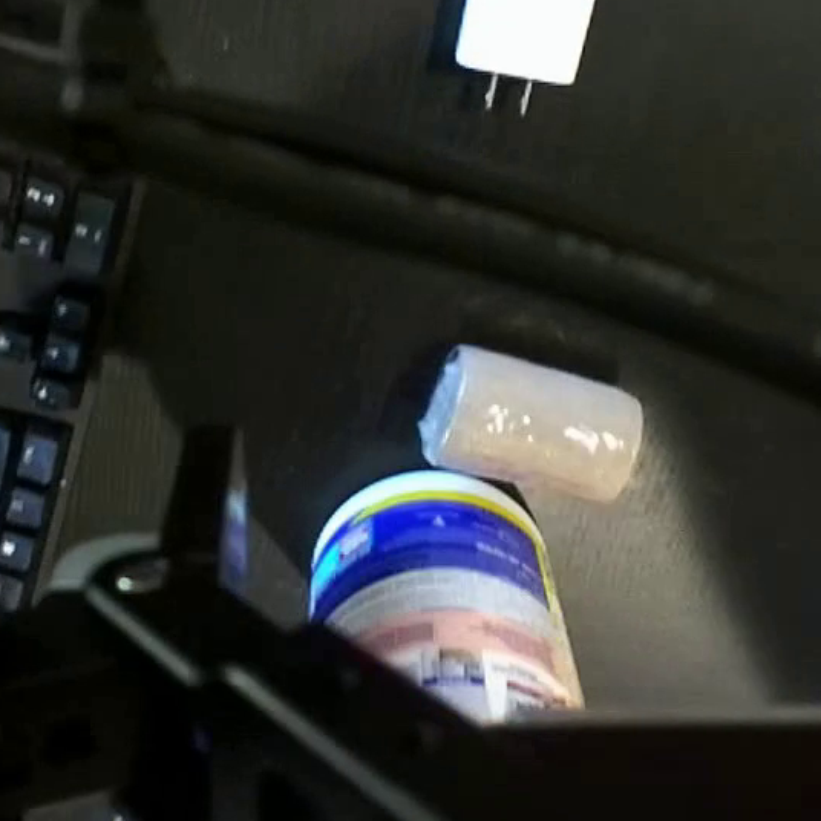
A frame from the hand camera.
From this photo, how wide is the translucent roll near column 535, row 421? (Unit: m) That'd be about 0.048m.
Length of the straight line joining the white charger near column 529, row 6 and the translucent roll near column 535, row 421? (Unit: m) approx 0.154m
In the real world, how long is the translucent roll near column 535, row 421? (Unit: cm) 8.4cm.
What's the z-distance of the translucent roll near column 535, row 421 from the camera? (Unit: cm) That's 43.6cm.
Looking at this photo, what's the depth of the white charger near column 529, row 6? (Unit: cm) Maybe 39.2cm.
